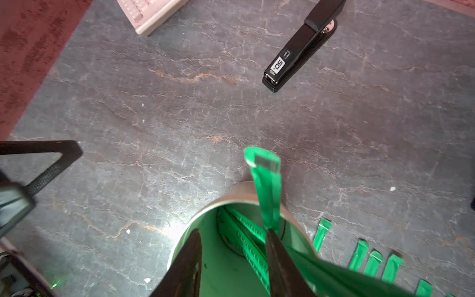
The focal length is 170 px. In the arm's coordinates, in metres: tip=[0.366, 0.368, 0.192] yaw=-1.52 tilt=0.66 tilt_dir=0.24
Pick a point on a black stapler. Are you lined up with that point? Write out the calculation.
Black stapler: pixel (317, 29)
Spot straight below the gripper: (251, 200)
Gap right in the picture ≈ 0.097 m
Gap up in the picture ≈ 0.223 m
Picture right, in the arm's axes = (cos(yaw), sin(yaw)) = (cos(-1.52), sin(-1.52)) = (0.051, -0.999)
Picture up, in the arm's axes = (-sin(yaw), cos(yaw)) = (0.999, 0.051)
Move = gap right × picture right + gap up × picture up = 0.097 × (0.051, -0.999) + 0.223 × (0.999, 0.051) = (0.228, -0.086) m
Target = tip + move = (0.366, 0.368) + (0.228, -0.086) = (0.594, 0.282) m
Length of the move = √(0.228² + (-0.086)²) = 0.244 m
Lined up (within 0.02 m)? 0.244 ≥ 0.02, so no
